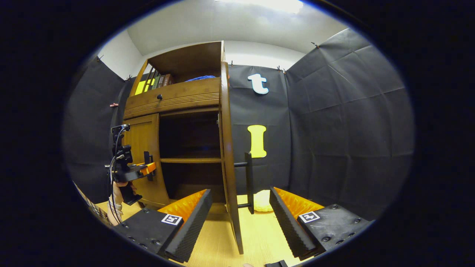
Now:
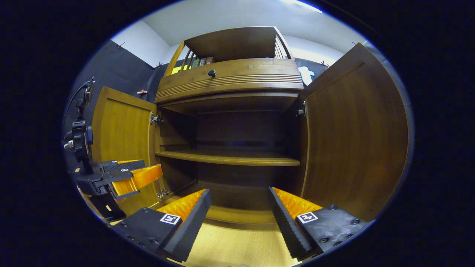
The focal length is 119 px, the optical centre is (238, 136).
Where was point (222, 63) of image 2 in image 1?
[167, 87]
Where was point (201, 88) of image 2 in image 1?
[153, 109]
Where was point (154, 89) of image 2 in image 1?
[123, 104]
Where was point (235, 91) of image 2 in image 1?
[176, 110]
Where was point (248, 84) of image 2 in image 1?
[182, 104]
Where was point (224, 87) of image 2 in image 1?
[167, 108]
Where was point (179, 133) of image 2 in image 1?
hidden
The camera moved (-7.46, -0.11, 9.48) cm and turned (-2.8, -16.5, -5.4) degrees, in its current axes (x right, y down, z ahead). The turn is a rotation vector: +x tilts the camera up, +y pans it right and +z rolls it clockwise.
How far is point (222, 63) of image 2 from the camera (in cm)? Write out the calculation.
In image 1: (167, 87)
Lens distortion: too large to triangulate
Depth ≈ 25.8 cm
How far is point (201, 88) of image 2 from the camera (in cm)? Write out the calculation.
In image 1: (153, 109)
Lens distortion: too large to triangulate
Depth ≈ 26.6 cm
